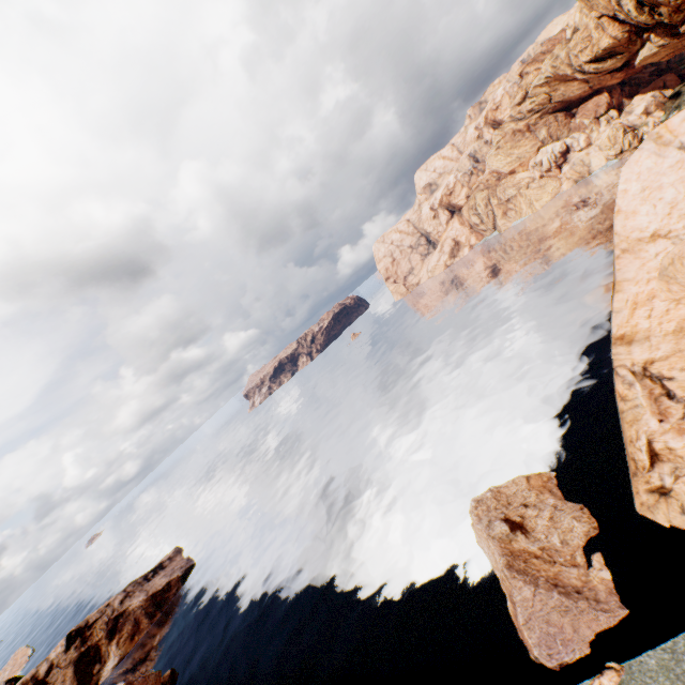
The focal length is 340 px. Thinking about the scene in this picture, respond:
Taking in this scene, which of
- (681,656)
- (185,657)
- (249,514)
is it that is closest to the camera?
(681,656)

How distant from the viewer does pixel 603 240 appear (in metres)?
60.9

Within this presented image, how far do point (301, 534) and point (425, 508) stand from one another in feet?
78.6

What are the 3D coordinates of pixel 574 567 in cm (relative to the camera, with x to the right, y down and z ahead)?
(1594, 1550, 2356)

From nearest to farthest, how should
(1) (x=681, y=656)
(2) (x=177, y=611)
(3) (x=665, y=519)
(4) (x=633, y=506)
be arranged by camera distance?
(1) (x=681, y=656) < (3) (x=665, y=519) < (4) (x=633, y=506) < (2) (x=177, y=611)

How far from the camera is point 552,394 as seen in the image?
38.8 meters

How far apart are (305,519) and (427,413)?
26259 mm

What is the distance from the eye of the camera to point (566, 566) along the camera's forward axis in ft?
78.0

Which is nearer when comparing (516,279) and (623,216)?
(623,216)

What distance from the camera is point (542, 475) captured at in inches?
1212

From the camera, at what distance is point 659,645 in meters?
18.1

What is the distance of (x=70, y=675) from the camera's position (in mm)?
59781

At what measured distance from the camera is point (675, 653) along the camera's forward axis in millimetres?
17406

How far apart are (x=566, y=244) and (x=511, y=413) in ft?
161

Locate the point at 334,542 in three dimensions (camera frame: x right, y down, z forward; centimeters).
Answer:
(-106, 2646, 4541)

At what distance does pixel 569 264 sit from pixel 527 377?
31.0 meters

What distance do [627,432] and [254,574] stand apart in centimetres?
5348

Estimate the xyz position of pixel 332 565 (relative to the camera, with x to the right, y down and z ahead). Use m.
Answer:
(-1.24, 27.28, 41.88)

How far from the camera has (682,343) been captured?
23016 mm

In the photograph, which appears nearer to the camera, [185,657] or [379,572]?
[379,572]

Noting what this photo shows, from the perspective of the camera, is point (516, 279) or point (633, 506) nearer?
point (633, 506)

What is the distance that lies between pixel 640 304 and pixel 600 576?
18.6m

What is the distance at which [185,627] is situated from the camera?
54.8 meters
